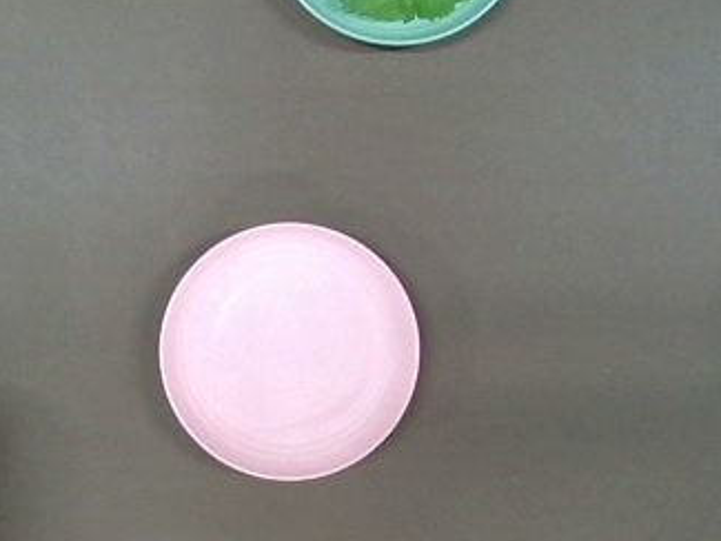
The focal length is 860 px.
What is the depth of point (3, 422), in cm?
68.4
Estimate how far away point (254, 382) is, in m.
0.677
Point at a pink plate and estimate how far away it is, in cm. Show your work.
Position in the image: (289, 340)
Endpoints: (160, 352), (418, 352)
Size in pixels = 418 - 160 = 258 px
Physical size: about 19.8 cm
Depth = focal length * physical size / size in pixels = 860 * 19.8 / 258 = 66.0 cm
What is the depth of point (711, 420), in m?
0.688
